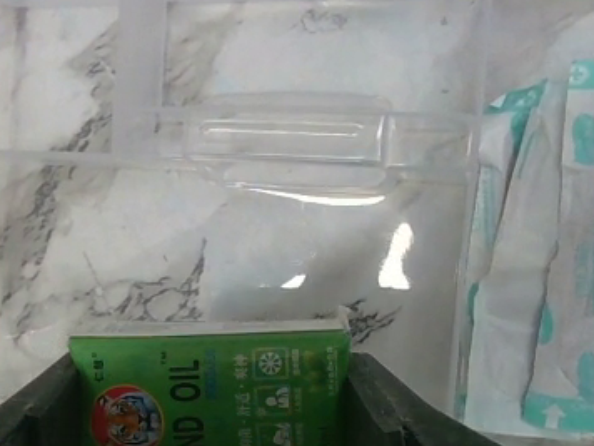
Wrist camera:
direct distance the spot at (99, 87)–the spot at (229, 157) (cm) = 4.8
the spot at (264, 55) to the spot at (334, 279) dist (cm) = 6.6
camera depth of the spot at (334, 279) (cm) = 18.4
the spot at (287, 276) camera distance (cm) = 18.7
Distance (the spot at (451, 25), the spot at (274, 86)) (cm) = 4.9
